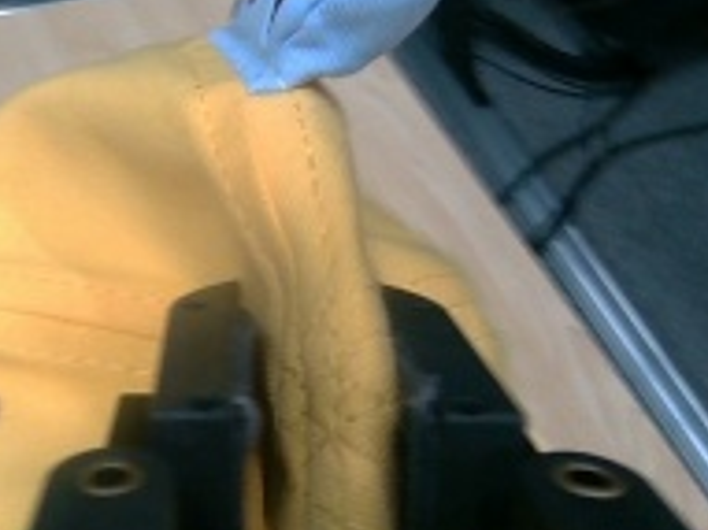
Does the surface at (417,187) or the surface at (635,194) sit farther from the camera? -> surface at (635,194)
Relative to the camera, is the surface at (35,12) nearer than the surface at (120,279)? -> No.
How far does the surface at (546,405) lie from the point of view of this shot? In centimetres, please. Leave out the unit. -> 45.1
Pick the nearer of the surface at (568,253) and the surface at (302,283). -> surface at (302,283)
